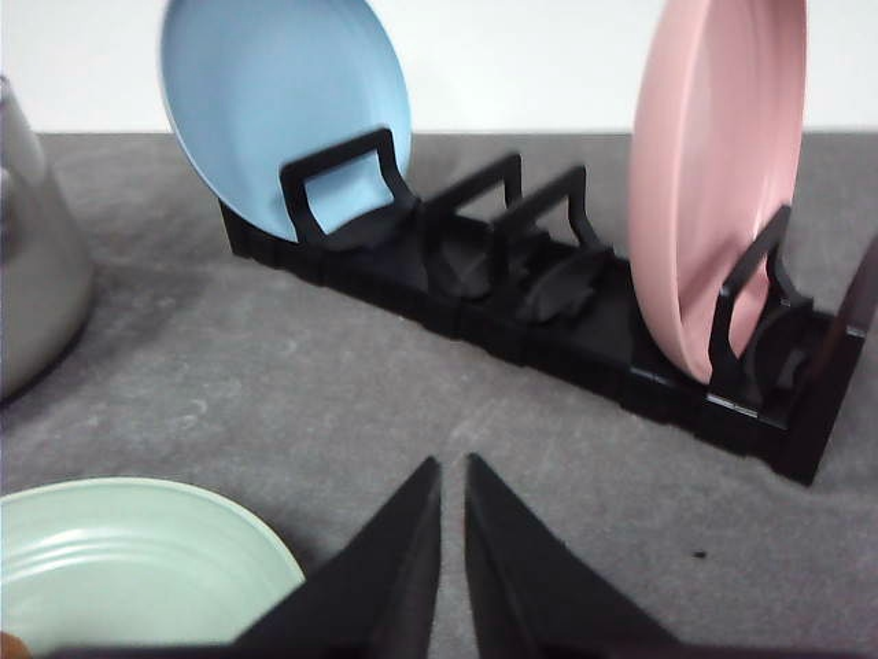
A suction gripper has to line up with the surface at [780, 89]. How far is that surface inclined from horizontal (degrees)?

87

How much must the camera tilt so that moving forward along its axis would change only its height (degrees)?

55

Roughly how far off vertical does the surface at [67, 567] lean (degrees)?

77

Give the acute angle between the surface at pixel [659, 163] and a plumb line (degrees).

12

